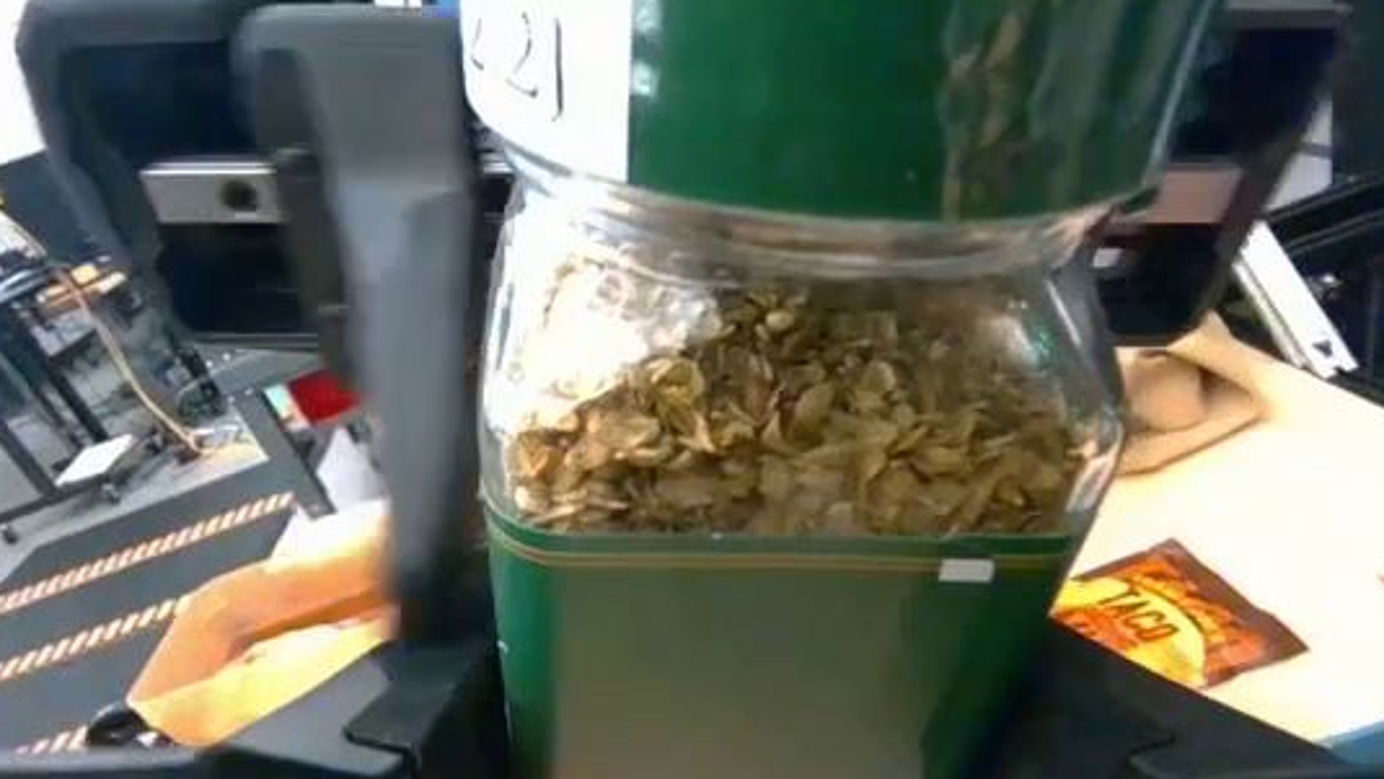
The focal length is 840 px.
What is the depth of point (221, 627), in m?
0.60
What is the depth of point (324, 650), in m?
0.49
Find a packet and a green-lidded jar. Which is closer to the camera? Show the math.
Packet: pixel (1149, 606), depth ≈ 37.6 cm
Green-lidded jar: pixel (803, 428), depth ≈ 5.9 cm
Comparison: 5.9 < 37.6
Closer to the camera: green-lidded jar
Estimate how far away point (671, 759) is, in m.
0.07
